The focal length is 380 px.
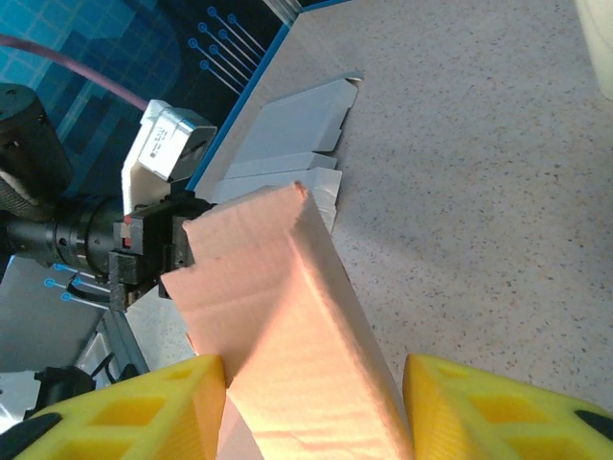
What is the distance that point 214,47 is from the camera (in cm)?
75.5

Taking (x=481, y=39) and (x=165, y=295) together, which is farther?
(x=481, y=39)

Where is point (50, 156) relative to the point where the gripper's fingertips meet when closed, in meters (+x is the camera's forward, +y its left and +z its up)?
(0.144, 0.166, 0.084)

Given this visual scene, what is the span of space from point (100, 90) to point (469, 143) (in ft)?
2.073

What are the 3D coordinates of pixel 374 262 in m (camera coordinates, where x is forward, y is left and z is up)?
(0.385, -0.068, -0.029)

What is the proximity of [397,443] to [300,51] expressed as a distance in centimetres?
72.4

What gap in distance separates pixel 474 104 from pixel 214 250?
1.239 feet

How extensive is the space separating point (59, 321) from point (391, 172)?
0.715m

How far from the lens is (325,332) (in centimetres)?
8.4

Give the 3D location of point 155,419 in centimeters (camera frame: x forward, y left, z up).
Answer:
(6.3, 2.6, -3.1)

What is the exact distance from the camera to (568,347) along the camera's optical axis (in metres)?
0.250

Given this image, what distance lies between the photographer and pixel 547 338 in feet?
0.852

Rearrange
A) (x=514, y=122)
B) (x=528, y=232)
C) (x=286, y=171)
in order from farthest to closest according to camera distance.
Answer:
(x=286, y=171) > (x=514, y=122) > (x=528, y=232)

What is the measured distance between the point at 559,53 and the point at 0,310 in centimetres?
91.3

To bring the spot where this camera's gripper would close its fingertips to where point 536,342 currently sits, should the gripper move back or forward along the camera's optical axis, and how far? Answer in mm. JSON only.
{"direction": "forward", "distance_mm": 170}

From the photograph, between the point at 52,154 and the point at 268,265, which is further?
the point at 52,154

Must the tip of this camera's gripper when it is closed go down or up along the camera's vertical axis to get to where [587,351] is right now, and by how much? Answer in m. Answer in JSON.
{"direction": "down", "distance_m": 0.042}

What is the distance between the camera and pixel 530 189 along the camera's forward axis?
31.0cm

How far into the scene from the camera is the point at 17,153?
219 mm

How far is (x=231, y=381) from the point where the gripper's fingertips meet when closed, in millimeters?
21

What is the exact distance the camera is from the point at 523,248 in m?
0.295

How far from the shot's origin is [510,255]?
29.9cm

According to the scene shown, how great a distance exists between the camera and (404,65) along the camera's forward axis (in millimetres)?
482

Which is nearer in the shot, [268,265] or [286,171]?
[268,265]

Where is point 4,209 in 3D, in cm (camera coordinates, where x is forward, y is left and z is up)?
(24.3, 19.9, 1.6)

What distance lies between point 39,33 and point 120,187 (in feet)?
0.904

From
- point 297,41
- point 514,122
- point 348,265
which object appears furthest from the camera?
point 297,41
